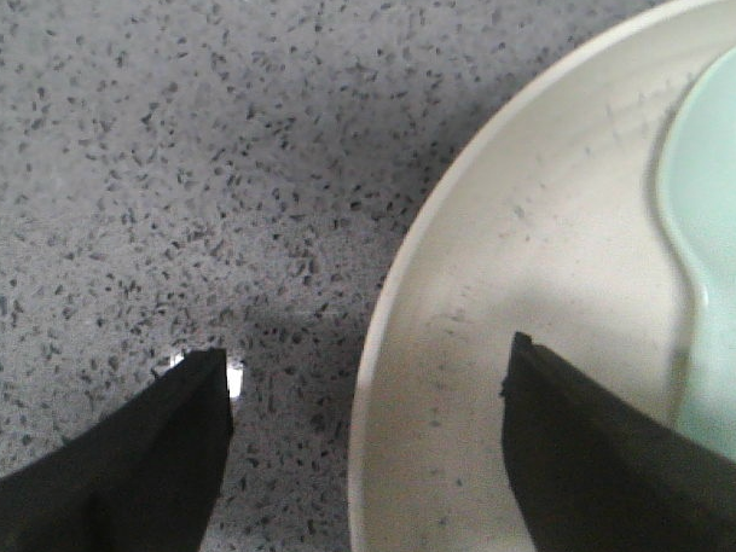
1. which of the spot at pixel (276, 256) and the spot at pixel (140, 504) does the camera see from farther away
The spot at pixel (276, 256) lies farther out.
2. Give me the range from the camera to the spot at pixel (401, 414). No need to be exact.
Roughly 136 mm.
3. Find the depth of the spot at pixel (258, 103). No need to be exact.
Somewhere near 147 mm.
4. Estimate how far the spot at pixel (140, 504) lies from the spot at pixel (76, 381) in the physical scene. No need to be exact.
Looks like 79 mm.
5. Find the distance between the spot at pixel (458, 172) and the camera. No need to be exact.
Roughly 126 mm.
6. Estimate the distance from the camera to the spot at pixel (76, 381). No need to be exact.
Roughly 146 mm from the viewpoint.
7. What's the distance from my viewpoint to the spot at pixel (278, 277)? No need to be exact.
Roughly 145 mm from the viewpoint.
